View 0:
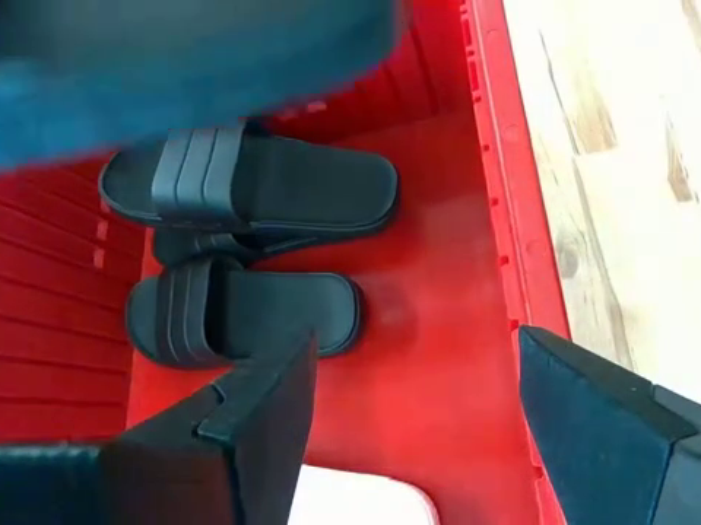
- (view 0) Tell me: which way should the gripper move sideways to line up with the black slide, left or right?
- left
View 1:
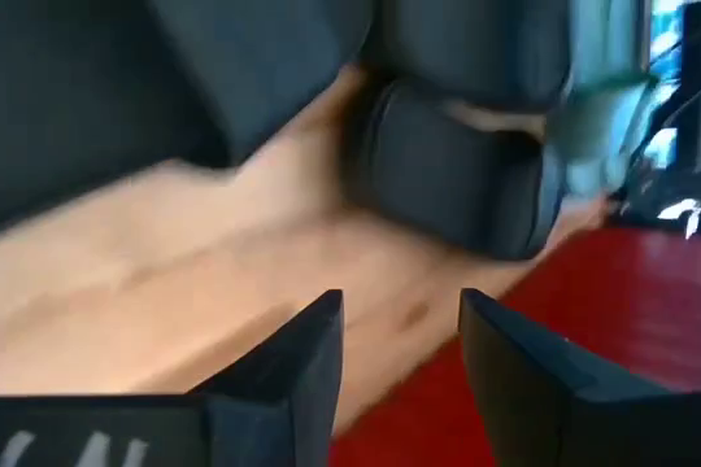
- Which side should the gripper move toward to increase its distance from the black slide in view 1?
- left
